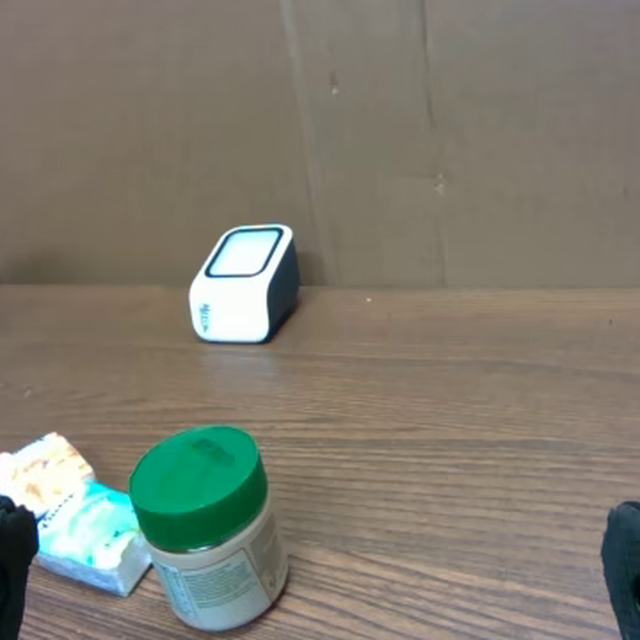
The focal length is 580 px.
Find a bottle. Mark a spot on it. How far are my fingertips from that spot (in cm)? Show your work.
Where the fingertips would meet: at (327, 529), depth ≈ 9.5 cm
Bottle: at (198, 482), depth ≈ 27.3 cm
Forward = object depth - fingertip depth = 27.3 - 9.5 = 17.8 cm
Right of the fingertips ≈ -6.2 cm
Down from the fingertips ≈ 4.4 cm
Total distance = √(forward² + right² + down²) = √(17.8² + (-6.2)² + 4.4²) = 19.4 cm
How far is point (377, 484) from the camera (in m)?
0.38
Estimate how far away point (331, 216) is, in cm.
66.5
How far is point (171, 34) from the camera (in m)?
0.65
